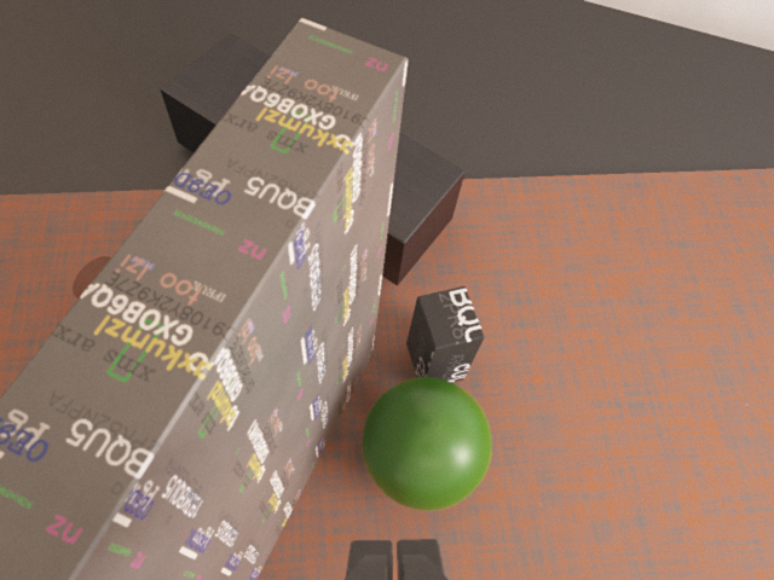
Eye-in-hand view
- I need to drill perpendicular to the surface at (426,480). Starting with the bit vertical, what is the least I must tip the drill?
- 48 deg.
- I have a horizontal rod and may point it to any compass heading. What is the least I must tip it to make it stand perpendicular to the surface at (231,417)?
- 0 deg.
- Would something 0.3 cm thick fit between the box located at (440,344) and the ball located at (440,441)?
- Yes.
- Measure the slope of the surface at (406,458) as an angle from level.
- 37 deg.
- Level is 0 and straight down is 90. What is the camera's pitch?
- 62 deg.
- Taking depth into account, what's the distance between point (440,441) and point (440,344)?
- 4.9 cm.
